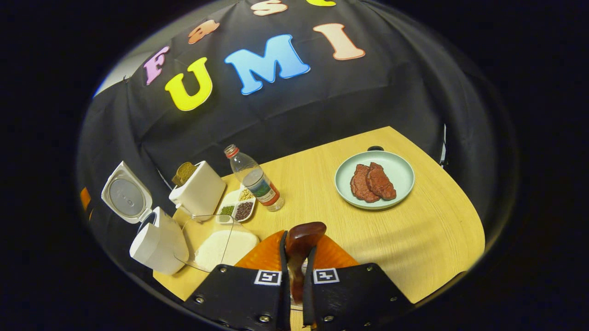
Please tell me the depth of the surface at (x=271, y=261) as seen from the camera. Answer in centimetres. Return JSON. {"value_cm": 8.3}
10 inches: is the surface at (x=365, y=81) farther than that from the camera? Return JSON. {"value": true}
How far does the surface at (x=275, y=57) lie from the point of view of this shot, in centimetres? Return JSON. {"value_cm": 44.6}
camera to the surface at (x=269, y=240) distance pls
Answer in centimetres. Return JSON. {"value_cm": 11.3}
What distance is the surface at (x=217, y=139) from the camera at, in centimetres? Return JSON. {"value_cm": 66.6}
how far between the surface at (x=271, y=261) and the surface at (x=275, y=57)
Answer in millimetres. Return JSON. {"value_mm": 703}
